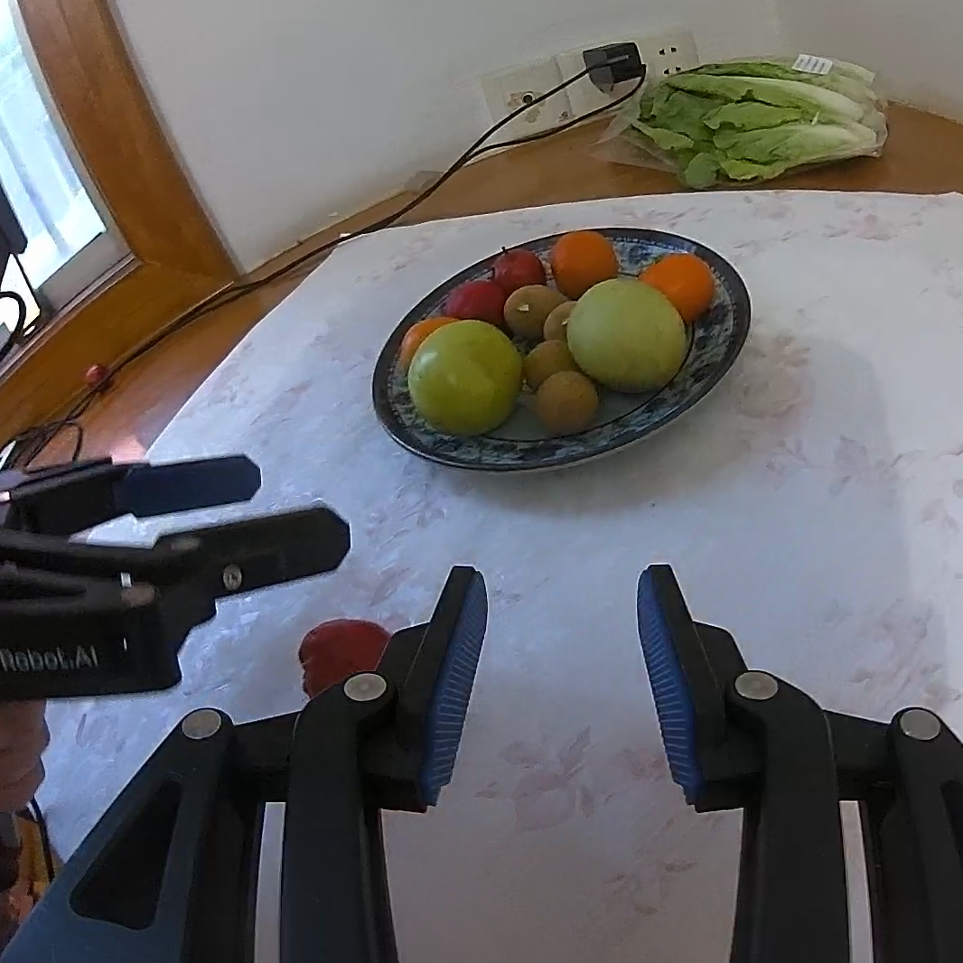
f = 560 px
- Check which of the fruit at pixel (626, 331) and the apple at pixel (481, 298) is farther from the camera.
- The apple
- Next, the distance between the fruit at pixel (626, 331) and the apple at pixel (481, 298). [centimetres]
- ~9.1 centimetres
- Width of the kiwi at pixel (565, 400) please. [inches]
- ~0.9 inches
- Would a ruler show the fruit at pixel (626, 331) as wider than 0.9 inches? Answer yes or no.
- Yes
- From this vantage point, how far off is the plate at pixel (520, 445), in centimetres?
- ~21.5 centimetres
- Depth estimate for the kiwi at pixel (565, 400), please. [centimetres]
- ~20.4 centimetres
